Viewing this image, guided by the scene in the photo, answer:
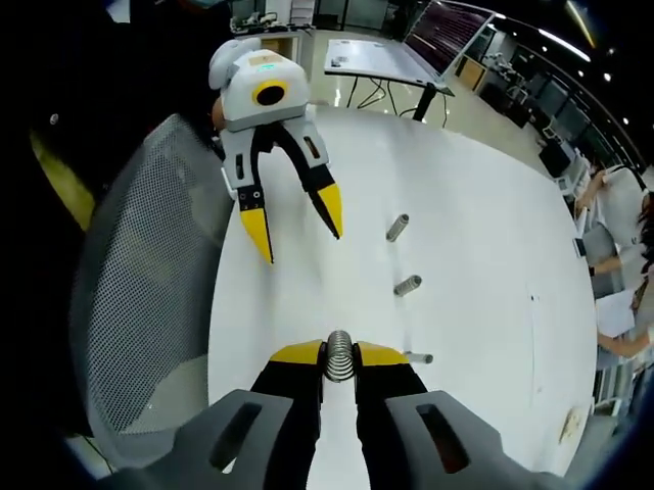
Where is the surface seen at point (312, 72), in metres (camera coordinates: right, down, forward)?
(-0.295, -2.289, 2.112)

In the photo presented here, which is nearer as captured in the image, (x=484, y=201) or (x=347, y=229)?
(x=347, y=229)

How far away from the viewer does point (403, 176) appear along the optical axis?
0.381 m

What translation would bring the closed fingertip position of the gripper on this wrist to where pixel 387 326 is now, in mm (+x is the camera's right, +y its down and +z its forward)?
(65, 40, 140)

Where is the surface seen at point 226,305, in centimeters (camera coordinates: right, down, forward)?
(-14.3, 7.5, 25.2)

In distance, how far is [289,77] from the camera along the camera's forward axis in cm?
12.2

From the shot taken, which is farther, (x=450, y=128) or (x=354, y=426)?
(x=450, y=128)

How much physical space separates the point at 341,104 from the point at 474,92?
3.392 meters

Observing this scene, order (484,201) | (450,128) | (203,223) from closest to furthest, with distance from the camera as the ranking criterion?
(203,223) < (484,201) < (450,128)

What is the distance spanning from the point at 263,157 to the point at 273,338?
311mm

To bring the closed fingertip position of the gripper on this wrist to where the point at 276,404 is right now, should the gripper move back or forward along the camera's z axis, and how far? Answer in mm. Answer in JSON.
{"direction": "back", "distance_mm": 73}

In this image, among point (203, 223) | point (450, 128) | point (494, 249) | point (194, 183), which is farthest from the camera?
point (450, 128)

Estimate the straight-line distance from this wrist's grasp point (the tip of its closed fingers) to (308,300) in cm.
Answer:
14.9

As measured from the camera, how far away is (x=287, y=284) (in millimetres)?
275

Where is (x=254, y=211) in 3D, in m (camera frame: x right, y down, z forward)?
(-0.067, -0.031, 0.172)

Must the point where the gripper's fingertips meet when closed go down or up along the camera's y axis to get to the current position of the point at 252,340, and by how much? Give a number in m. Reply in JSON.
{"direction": "down", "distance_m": 0.053}

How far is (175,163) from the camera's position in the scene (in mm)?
210

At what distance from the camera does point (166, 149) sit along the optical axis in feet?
0.623

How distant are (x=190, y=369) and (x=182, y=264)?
143 mm

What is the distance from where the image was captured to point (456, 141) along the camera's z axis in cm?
47.5

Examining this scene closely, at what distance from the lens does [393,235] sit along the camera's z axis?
0.303 m

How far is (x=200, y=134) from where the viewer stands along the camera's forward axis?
0.237 meters

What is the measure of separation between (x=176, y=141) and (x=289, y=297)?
0.861 feet

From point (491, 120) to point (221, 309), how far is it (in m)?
3.997

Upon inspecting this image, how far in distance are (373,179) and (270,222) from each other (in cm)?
19.4

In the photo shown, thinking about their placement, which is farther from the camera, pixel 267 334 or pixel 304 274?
pixel 304 274

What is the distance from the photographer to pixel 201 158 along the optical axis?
0.252m
